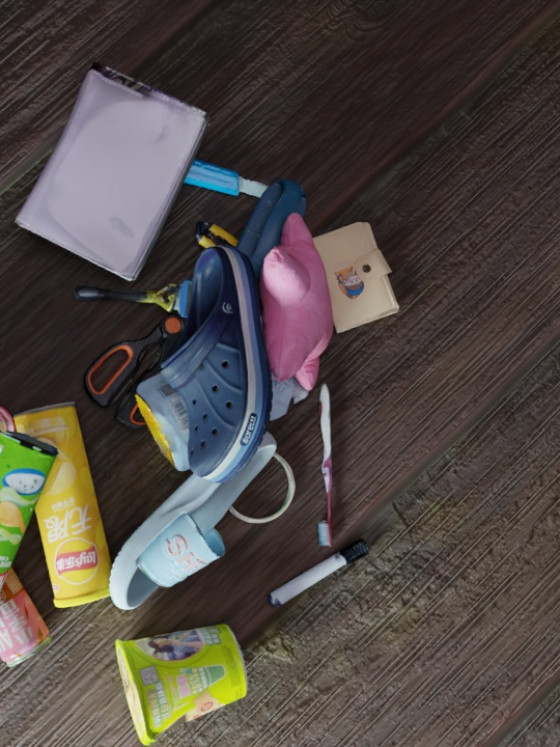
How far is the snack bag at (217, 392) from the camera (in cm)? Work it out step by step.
Edge pixels: (242, 355), (160, 451)
True size across the line of sight ≈ 13.9 cm
Size in pixels = sqrt((242 - 160)^2 + (451 - 355)^2) = 126 px
Focal length ≈ 950 px
Distance = focal length * true size / size in pixels = 950 * 13.9 / 126 = 104.8 cm
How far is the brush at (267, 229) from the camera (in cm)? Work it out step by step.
Edge pixels: (297, 183), (246, 255)
True size across the line of sight ≈ 10.0 cm
Size in pixels = sqrt((297 - 246)^2 + (255 - 183)^2) = 88 px
Distance = focal length * true size / size in pixels = 950 * 10.0 / 88 = 108.0 cm
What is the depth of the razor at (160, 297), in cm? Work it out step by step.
Edge pixels: (74, 296), (190, 290)
True size across the line of sight ≈ 13.1 cm
Size in pixels = sqrt((190 - 74)^2 + (296 - 290)^2) = 116 px
Distance = focal length * true size / size in pixels = 950 * 13.1 / 116 = 107.3 cm
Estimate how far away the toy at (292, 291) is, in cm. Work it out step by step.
Edge pixels: (291, 213), (309, 391)
True size across the line of sight ≈ 18.8 cm
Size in pixels = sqrt((309 - 291)^2 + (391 - 213)^2) = 179 px
Distance = focal length * true size / size in pixels = 950 * 18.8 / 179 = 99.8 cm
